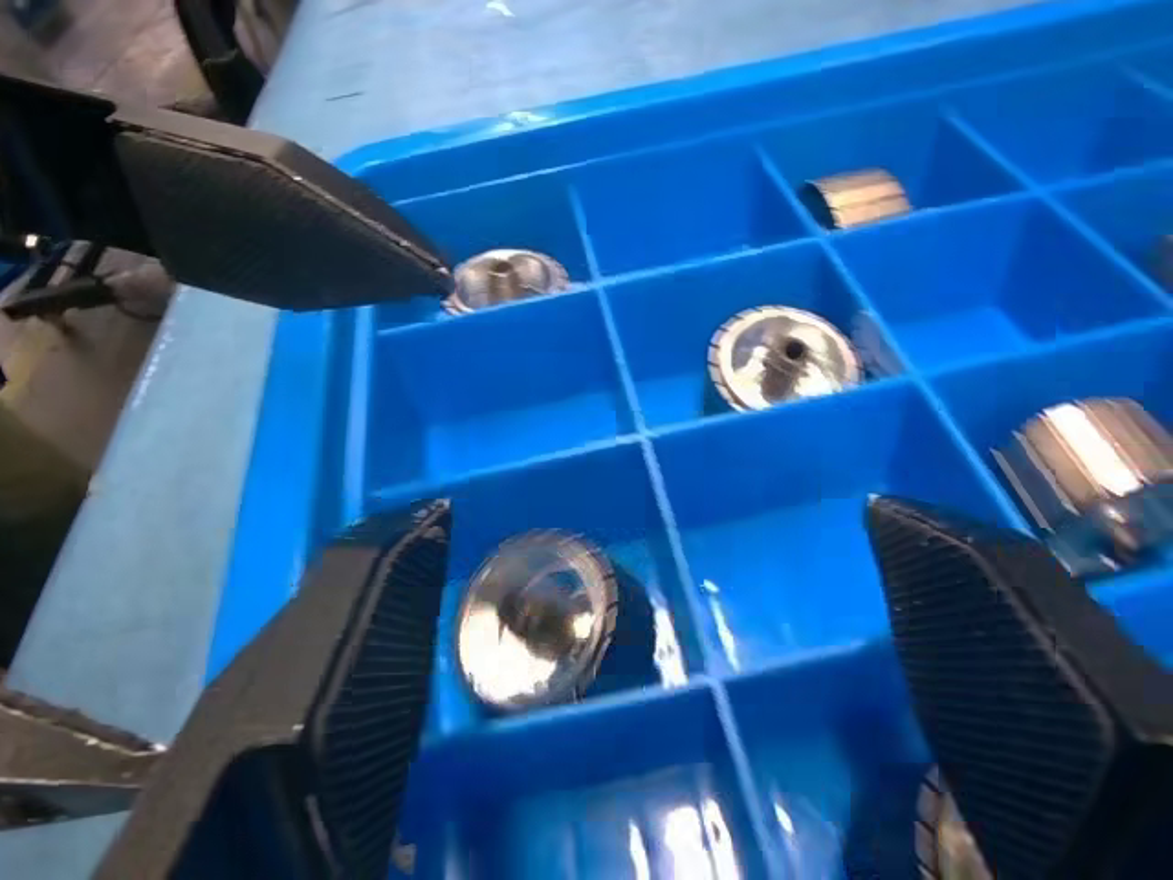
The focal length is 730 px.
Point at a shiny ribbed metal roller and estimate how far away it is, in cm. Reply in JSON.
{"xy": [1085, 466], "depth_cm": 13.3}
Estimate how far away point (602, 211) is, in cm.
20.5
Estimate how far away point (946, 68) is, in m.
0.19
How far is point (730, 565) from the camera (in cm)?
16.0
